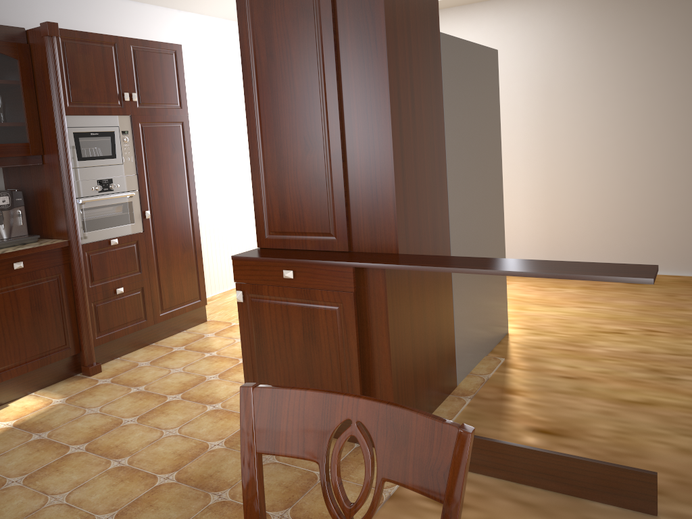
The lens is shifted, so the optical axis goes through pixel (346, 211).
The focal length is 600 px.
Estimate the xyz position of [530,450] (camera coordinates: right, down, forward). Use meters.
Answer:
(0.66, 0.85, 2.13)

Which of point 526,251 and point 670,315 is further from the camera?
point 526,251

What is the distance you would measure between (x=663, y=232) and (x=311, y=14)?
384 cm

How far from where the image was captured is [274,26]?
259 centimetres

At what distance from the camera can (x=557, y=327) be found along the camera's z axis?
3.84 metres

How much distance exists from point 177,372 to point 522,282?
2.93 m

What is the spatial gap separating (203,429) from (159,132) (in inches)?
83.3

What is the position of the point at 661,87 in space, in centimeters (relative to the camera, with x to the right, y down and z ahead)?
(254, -100, 481)

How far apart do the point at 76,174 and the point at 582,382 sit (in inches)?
119

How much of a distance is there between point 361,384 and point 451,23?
13.6 ft

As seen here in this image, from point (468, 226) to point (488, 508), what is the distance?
4.82 ft

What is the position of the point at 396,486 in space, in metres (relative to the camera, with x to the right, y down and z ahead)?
(0.18, 1.01, 2.19)

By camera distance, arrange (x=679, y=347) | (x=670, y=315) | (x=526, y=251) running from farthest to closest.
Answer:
(x=526, y=251)
(x=670, y=315)
(x=679, y=347)

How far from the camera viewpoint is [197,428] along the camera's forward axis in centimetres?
276

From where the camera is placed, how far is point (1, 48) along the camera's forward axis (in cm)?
327

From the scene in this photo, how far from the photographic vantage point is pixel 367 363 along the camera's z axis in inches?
96.6

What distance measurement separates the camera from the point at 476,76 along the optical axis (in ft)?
10.7

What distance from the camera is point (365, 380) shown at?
2467mm

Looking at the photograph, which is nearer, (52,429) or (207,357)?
(52,429)

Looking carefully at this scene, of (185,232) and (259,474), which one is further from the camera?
(185,232)

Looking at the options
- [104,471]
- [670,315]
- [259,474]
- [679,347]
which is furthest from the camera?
[670,315]

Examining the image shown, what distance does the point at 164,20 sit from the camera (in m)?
4.84

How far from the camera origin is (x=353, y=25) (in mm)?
2414
